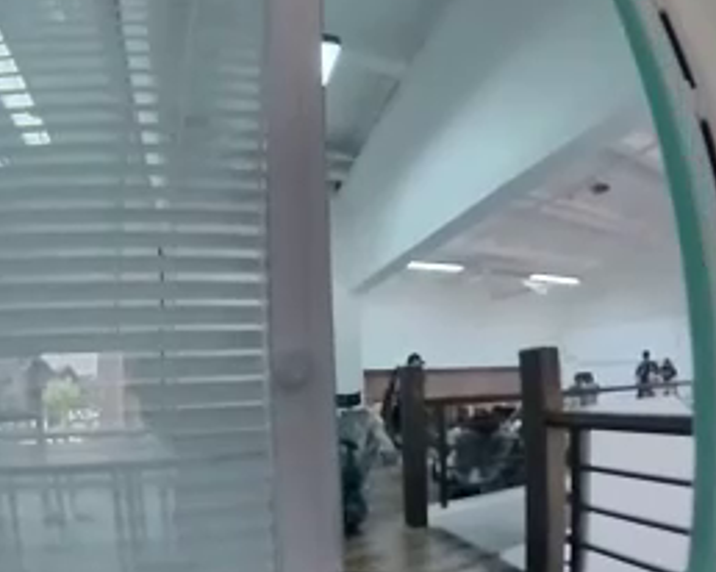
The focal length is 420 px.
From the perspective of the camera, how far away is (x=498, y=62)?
203.5 cm

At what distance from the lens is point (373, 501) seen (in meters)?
3.088

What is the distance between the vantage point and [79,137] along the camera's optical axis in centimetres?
31.0

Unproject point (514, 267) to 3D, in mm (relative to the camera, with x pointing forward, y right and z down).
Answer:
(3953, 1506, -201)

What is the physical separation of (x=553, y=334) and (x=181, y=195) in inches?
169.54

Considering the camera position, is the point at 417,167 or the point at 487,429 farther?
the point at 487,429

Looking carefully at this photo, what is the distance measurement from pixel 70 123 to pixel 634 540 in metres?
1.869

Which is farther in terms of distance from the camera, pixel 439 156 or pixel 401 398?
pixel 401 398

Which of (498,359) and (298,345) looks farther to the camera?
(498,359)

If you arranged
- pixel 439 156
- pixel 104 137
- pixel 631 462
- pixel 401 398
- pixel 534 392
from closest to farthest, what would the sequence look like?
pixel 104 137
pixel 631 462
pixel 534 392
pixel 439 156
pixel 401 398

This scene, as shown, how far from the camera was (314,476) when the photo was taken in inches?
11.70

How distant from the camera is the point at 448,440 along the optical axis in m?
3.155

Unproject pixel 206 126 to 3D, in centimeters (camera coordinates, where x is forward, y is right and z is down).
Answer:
(35.1, -12.9, -14.2)

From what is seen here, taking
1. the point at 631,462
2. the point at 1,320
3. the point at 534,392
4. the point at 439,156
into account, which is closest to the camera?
the point at 1,320

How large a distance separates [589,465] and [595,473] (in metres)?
0.040

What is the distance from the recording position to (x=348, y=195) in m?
4.054

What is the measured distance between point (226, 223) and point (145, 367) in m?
0.133

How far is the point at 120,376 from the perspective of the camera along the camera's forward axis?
0.281m

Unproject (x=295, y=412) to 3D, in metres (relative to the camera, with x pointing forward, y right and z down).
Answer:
(0.306, -0.048, 0.096)

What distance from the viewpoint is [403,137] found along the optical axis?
2985mm

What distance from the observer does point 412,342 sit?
3.833 m

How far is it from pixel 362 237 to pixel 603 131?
2.371 m

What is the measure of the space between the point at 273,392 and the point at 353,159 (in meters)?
3.865
